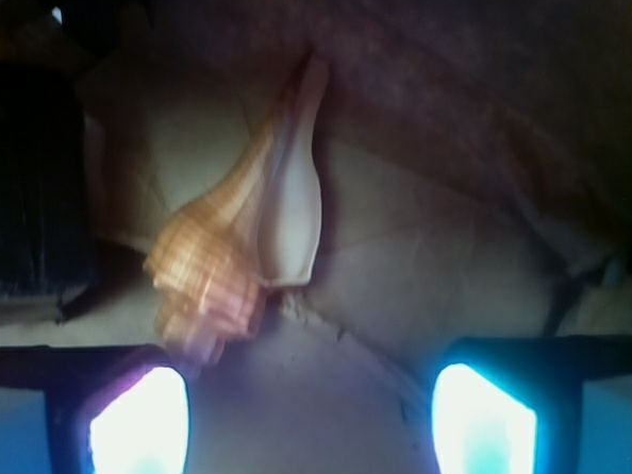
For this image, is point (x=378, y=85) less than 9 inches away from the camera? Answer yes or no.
yes
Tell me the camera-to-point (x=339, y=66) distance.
approx. 3.8 inches
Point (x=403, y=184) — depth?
approx. 4.0 inches
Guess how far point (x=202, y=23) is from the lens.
approx. 3.8 inches
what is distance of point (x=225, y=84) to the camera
approx. 3.9 inches
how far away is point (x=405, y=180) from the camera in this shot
approx. 4.0 inches
